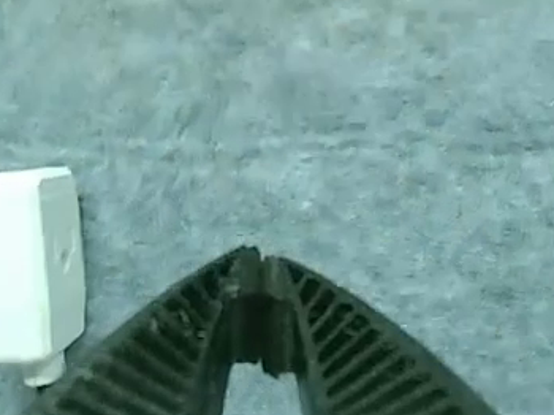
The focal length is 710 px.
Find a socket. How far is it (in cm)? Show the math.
Position in the image: (24, 262)
Opposite edges: (15, 171), (34, 386)
Size in pixels = sqrt((34 - 15)^2 + (386 - 171)^2) = 216 px
Real size ≈ 5.8 cm
Depth = focal length * real size / size in pixels = 710 * 5.8 / 216 = 19.1 cm
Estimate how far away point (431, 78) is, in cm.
21.3
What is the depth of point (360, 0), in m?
0.22
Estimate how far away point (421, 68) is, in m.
0.21
